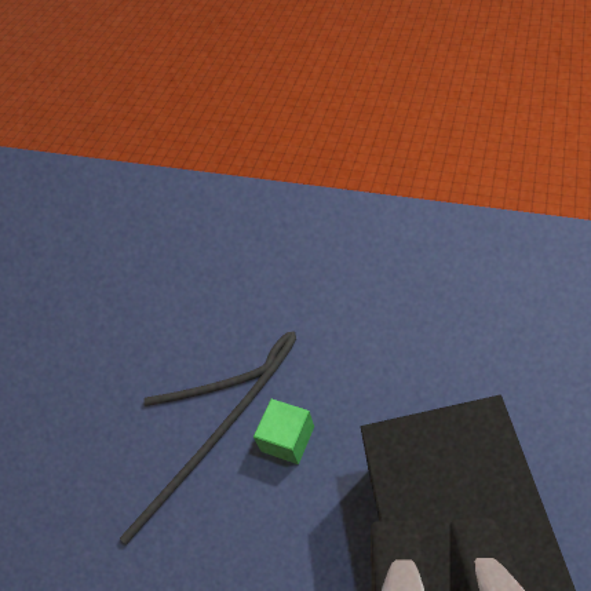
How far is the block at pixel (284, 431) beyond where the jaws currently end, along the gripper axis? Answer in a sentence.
Ignoring sideways offset, the block at pixel (284, 431) is ahead of the fingertips along the gripper's pointing direction by 272 mm.
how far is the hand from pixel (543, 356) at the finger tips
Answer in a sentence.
The separation between the fingertips and pixel (543, 356) measures 353 mm.
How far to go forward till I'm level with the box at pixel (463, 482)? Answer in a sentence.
In the gripper's forward direction, the gap from the tips to the box at pixel (463, 482) measures 194 mm.
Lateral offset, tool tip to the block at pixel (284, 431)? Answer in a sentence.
The horizontal offset in the image from the tool tip to the block at pixel (284, 431) is 58 mm to the left.
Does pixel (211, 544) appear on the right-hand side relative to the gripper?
No.
